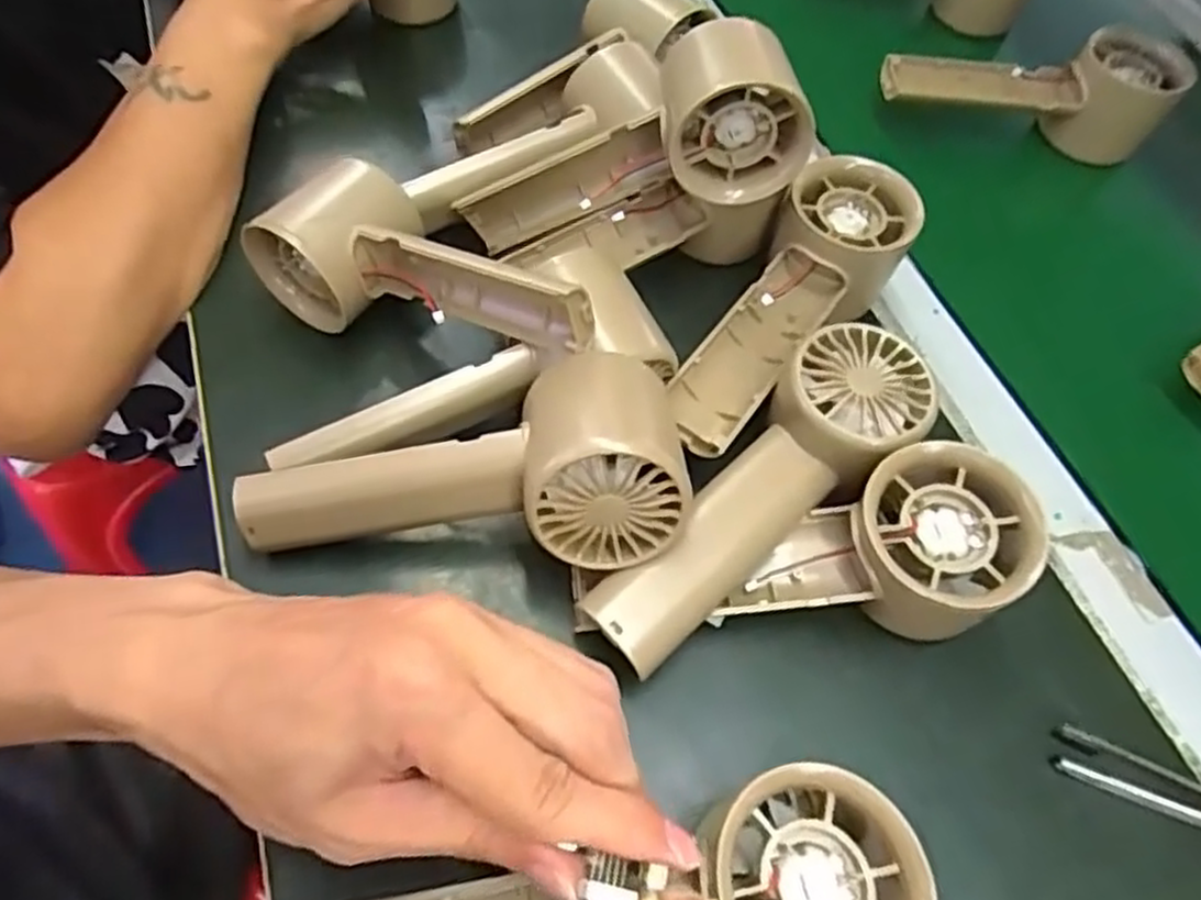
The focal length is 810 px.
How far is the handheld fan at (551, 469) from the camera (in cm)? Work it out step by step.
Endpoints: (248, 546), (675, 426)
Real span ~ 15.6 cm
Apparent span = sqrt((675 - 248)**2 + (546 - 426)**2) = 444 px
Distance = focal length * real span / apparent span = 810 * 15.6 / 444 = 28.5 cm
